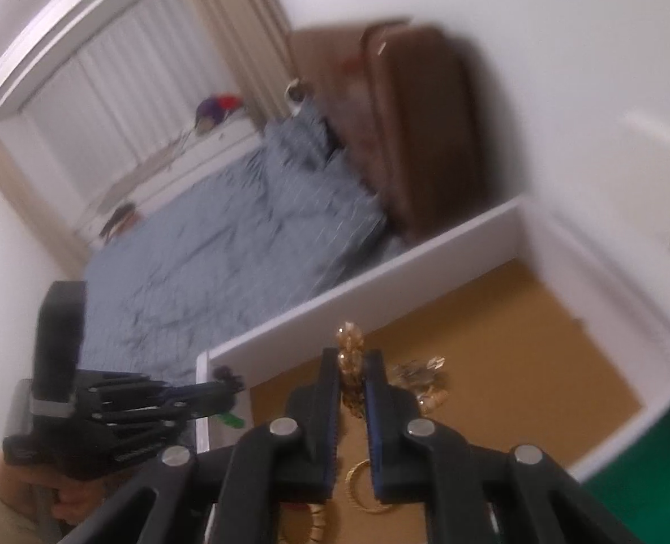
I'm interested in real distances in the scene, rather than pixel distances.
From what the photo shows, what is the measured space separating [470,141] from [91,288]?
212.8cm

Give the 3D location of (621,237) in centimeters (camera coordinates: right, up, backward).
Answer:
(30.5, 3.5, -27.6)

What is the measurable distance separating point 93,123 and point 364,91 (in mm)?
3654

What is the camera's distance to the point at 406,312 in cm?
45.9

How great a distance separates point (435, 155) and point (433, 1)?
0.255 meters

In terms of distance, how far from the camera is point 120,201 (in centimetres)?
280.5

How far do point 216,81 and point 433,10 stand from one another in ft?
10.332

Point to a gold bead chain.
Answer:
(351, 345)

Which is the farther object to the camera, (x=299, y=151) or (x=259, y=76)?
(x=259, y=76)

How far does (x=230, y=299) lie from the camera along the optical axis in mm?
1073

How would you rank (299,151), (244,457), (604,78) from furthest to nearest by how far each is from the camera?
(299,151)
(604,78)
(244,457)

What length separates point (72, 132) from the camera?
2698 mm

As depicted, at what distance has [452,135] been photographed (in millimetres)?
444

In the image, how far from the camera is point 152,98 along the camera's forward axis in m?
2.814

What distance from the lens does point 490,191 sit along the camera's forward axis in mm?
542

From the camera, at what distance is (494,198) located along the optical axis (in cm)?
54.8

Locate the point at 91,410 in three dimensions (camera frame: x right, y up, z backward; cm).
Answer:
(-14.1, -8.0, -15.1)

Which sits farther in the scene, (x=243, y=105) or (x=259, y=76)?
(x=243, y=105)
